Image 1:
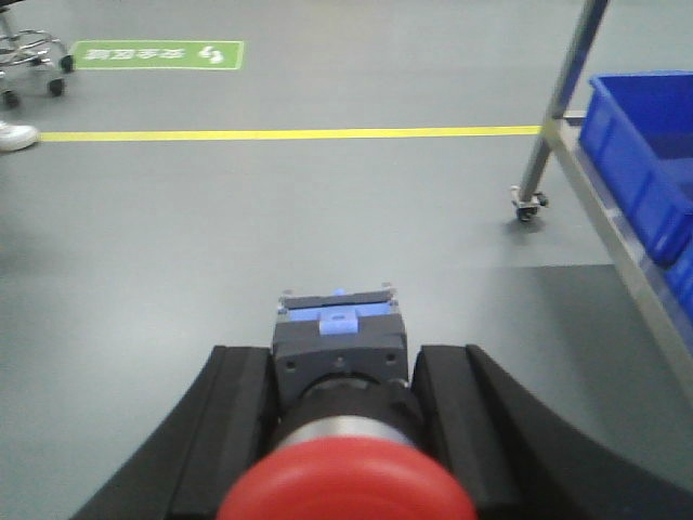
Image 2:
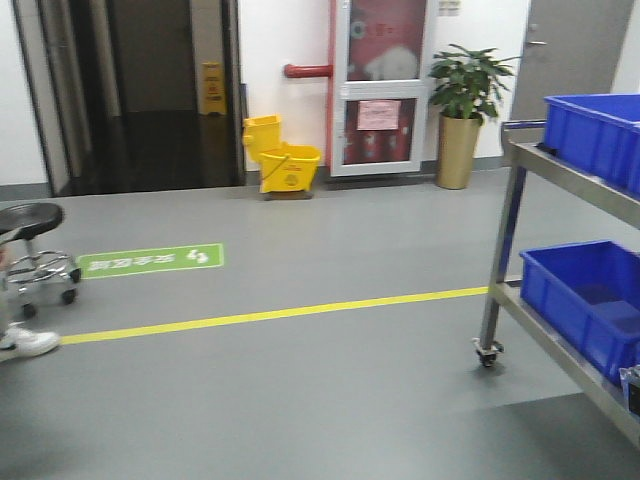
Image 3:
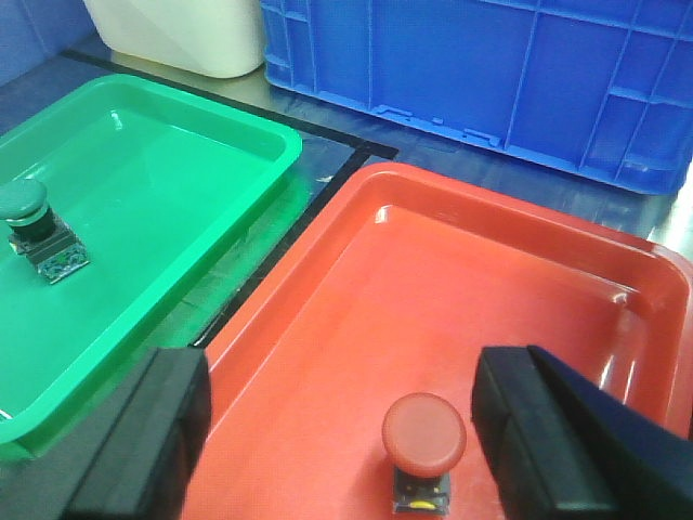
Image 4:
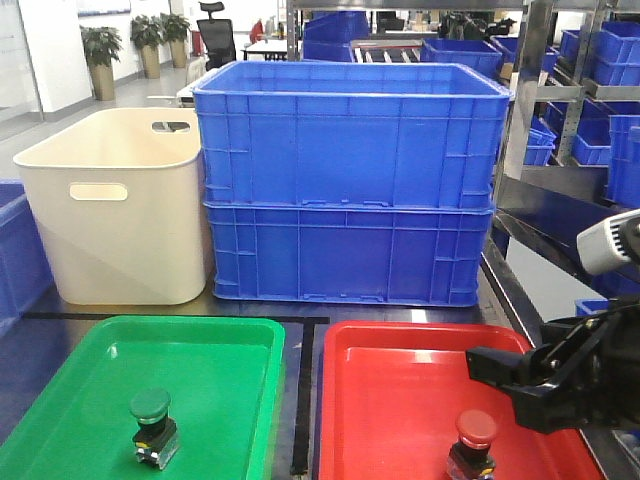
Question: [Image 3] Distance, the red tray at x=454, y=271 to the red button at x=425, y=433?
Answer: 0.18 meters

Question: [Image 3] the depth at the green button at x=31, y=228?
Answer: 0.38 meters

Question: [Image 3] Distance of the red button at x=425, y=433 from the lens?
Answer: 0.24 meters

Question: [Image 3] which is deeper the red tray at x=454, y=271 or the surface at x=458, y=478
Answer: The red tray at x=454, y=271

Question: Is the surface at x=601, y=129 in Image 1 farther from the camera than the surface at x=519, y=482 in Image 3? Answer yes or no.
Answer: Yes

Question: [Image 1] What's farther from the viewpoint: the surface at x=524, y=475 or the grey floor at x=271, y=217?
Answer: The grey floor at x=271, y=217

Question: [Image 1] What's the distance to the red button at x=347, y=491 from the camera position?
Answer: 0.07 meters

